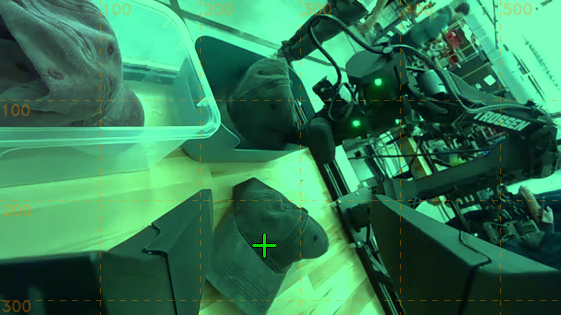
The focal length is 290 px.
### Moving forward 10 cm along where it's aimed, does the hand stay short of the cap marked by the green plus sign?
Yes.

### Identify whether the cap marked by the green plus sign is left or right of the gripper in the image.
left

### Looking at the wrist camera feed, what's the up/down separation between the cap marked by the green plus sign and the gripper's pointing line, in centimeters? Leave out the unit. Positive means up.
-21.8

